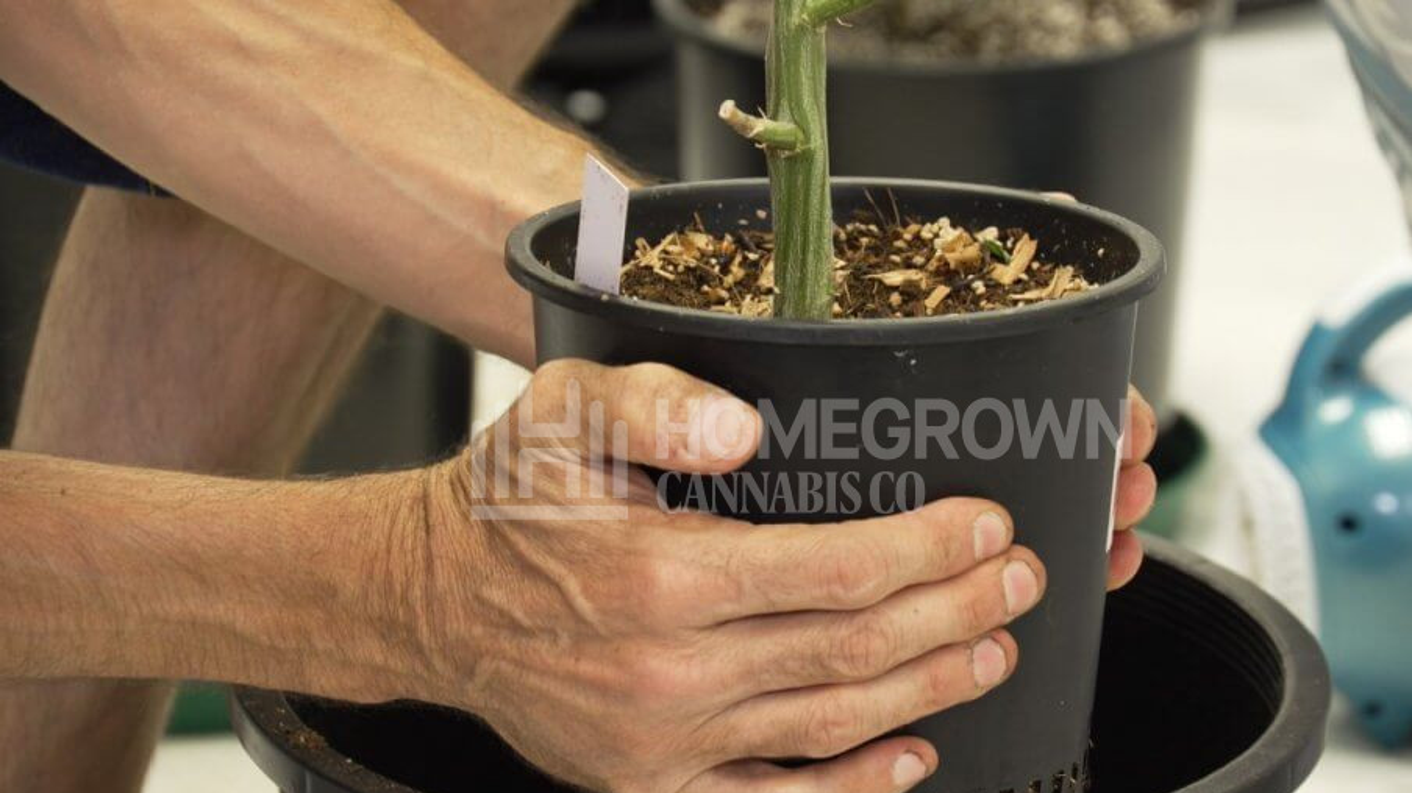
Exceeds 3 centimetres in width: the plastic plant tag seen at (x=602, y=230)?
(1) Yes (2) No
Answer: 2
